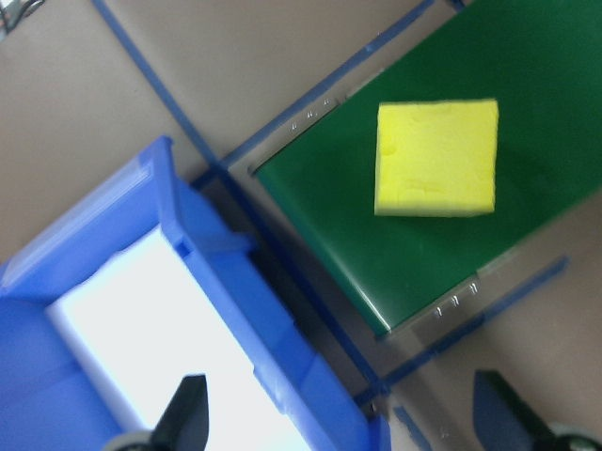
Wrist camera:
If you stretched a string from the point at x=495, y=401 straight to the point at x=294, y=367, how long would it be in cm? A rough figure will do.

16 centimeters.

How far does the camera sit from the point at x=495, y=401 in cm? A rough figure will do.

12 centimeters.

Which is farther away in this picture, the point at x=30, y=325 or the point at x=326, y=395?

The point at x=30, y=325.

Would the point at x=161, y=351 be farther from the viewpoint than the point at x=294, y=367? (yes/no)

Yes.

